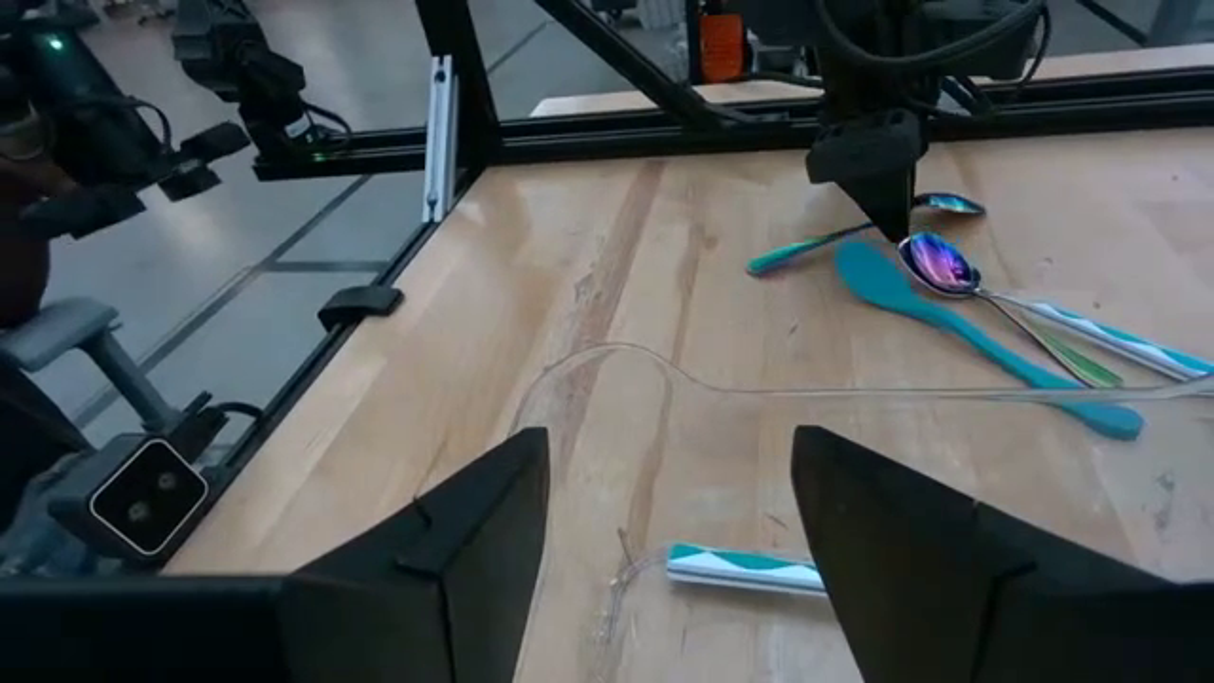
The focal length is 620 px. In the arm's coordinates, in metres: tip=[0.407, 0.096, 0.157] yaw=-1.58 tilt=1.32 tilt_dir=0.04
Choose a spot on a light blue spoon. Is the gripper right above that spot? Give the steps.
Light blue spoon: at (869, 274)
Spot straight below the gripper: below the image
Offset right in the image ≈ 0.130 m
Offset up in the image ≈ 0.258 m
Image right, in the arm's axes = (cos(yaw), sin(yaw)) = (cos(-1.58), sin(-1.58)) = (-0.009, -1.000)
Image up, in the arm's axes = (-sin(yaw), cos(yaw)) = (1.000, -0.009)
Move = offset right * image right + offset up * image up = 0.130 * (-0.009, -1.000) + 0.258 * (1.000, -0.009) = (0.257, -0.132) m
Goal = tip + move = (0.407, 0.096) + (0.257, -0.132) = (0.664, -0.036) m
Distance to move = sqrt(0.257^2 + (-0.132)^2) = 0.289 m
Lined up (within 0.02 m)? 0.289 >= 0.02, so no
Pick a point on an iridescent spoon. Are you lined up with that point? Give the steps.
Iridescent spoon: at (934, 258)
Spot straight below the gripper: below the image
Offset right in the image ≈ 0.164 m
Offset up in the image ≈ 0.249 m
Image right, in the arm's axes = (cos(yaw), sin(yaw)) = (cos(-1.58), sin(-1.58)) = (-0.009, -1.000)
Image up, in the arm's axes = (-sin(yaw), cos(yaw)) = (1.000, -0.009)
Move = offset right * image right + offset up * image up = 0.164 * (-0.009, -1.000) + 0.249 * (1.000, -0.009) = (0.248, -0.166) m
Goal = tip + move = (0.407, 0.096) + (0.248, -0.166) = (0.655, -0.070) m
Distance to move = sqrt(0.248^2 + (-0.166)^2) = 0.298 m
Lined up (within 0.02 m)? 0.298 >= 0.02, so no
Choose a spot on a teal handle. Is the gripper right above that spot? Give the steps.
Teal handle: at (1114, 420)
Spot straight below the gripper: below the image
Offset right in the image ≈ 0.196 m
Offset up in the image ≈ 0.128 m
Image right, in the arm's axes = (cos(yaw), sin(yaw)) = (cos(-1.58), sin(-1.58)) = (-0.009, -1.000)
Image up, in the arm's axes = (-sin(yaw), cos(yaw)) = (1.000, -0.009)
Move = offset right * image right + offset up * image up = 0.196 * (-0.009, -1.000) + 0.128 * (1.000, -0.009) = (0.126, -0.197) m
Goal = tip + move = (0.407, 0.096) + (0.126, -0.197) = (0.533, -0.101) m
Distance to move = sqrt(0.126^2 + (-0.197)^2) = 0.234 m
Lined up (within 0.02 m)? 0.234 >= 0.02, so no
